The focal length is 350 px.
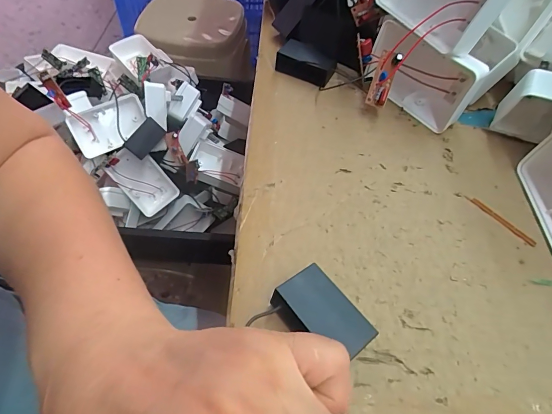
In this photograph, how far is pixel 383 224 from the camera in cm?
23.0

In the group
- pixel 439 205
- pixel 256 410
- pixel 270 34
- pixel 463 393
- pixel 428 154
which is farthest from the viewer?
pixel 270 34

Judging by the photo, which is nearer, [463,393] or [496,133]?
[463,393]

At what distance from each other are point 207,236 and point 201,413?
1.198 ft

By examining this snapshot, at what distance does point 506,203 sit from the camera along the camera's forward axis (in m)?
0.250

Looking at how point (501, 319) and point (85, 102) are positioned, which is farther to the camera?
point (85, 102)

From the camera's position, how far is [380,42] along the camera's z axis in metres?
0.286

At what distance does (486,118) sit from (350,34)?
14.0cm

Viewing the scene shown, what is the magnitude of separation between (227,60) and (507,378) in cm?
93.6

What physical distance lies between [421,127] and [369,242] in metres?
0.127

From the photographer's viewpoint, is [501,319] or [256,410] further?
[501,319]

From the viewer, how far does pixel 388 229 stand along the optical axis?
0.750ft

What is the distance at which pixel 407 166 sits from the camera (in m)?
0.262

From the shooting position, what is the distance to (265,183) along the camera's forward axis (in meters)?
0.242

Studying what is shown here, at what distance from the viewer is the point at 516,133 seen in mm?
291

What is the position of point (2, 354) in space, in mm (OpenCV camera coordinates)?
(-199, 107, 257)

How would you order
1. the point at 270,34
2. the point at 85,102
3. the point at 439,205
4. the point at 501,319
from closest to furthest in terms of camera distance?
1. the point at 501,319
2. the point at 439,205
3. the point at 270,34
4. the point at 85,102

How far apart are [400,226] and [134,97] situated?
0.376 meters

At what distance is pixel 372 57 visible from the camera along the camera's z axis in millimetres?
297

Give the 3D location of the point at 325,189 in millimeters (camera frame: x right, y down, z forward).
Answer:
(34, -12, 242)

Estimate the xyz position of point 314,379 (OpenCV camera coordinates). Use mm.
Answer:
(13, 61, 124)

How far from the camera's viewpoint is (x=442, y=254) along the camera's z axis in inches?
8.72

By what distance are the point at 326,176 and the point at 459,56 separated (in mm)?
127
